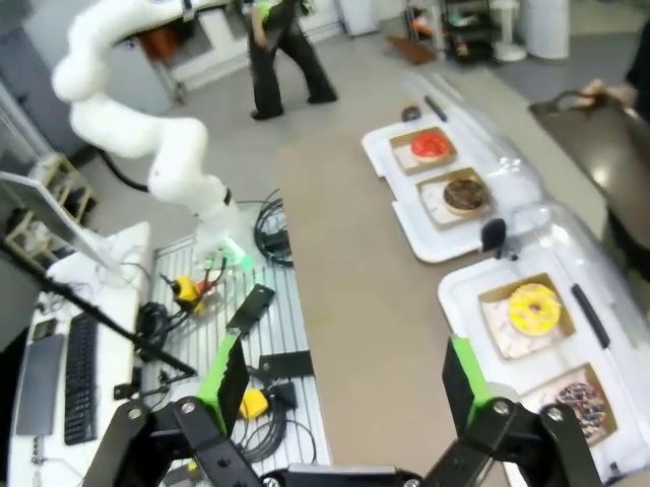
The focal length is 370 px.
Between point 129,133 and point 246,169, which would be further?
point 246,169

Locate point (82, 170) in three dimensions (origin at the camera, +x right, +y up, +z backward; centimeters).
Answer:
(-301.3, 100.5, -380.4)

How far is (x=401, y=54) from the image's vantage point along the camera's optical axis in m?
3.036

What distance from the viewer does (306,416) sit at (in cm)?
72.7

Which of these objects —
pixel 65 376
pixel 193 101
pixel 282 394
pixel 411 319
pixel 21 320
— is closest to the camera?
pixel 411 319

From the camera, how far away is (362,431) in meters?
0.547

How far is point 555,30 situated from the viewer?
2262mm

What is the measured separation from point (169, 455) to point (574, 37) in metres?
4.416

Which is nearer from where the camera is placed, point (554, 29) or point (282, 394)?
point (282, 394)

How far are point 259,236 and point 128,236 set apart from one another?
21.09 inches

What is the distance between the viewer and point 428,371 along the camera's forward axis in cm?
57.8

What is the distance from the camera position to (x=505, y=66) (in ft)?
8.519

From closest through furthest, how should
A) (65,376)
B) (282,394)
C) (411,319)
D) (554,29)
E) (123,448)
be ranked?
(123,448)
(411,319)
(282,394)
(65,376)
(554,29)

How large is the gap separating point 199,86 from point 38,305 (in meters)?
3.569

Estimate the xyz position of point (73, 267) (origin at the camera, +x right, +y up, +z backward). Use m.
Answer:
(-0.975, -0.061, -1.193)

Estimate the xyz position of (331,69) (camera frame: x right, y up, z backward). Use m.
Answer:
(0.061, 1.720, -3.182)

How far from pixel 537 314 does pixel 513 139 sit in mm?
1905

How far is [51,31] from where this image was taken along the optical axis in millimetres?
2668

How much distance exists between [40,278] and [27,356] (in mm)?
894

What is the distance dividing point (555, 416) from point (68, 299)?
0.623 meters

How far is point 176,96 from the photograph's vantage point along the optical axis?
3.856m

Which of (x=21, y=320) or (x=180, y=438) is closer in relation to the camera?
(x=180, y=438)

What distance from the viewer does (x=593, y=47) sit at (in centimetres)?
255.4
